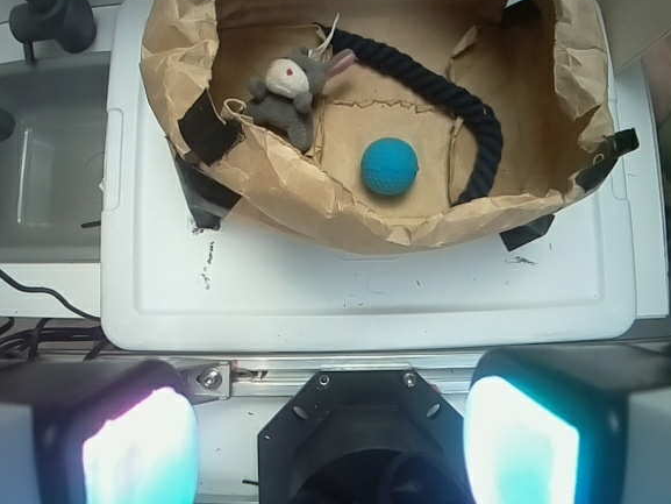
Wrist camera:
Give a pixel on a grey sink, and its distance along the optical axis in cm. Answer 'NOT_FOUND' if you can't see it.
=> (31, 162), 36.4 cm
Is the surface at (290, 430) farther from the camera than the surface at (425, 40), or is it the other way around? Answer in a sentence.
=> From the camera's viewpoint, the farther of the surface at (290, 430) and the surface at (425, 40) is the surface at (425, 40).
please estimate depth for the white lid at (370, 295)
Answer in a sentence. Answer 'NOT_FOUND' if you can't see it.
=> The depth of the white lid at (370, 295) is 29.2 cm.
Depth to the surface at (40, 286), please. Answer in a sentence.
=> Relative to the camera, the surface at (40, 286) sits at a depth of 30.1 cm.
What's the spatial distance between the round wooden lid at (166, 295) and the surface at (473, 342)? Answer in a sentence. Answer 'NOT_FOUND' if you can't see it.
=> NOT_FOUND
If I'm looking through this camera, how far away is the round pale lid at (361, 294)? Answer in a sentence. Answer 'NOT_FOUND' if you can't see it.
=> NOT_FOUND
